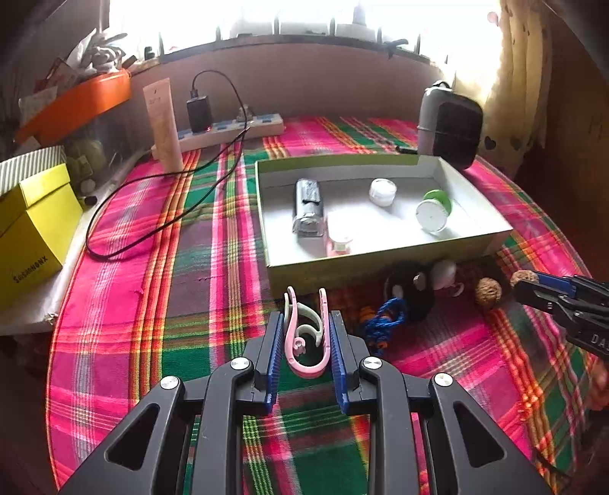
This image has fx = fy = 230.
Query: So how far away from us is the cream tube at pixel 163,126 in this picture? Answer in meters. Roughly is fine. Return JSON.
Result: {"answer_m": 0.24}
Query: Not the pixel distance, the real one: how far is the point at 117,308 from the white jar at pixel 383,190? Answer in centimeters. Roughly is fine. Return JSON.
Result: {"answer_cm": 27}
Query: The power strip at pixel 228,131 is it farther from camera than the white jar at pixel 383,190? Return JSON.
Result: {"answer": true}
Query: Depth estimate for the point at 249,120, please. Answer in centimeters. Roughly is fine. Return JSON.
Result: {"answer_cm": 38}
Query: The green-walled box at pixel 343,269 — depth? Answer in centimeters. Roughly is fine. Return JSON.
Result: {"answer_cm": 15}
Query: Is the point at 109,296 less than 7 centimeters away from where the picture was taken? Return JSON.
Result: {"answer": false}
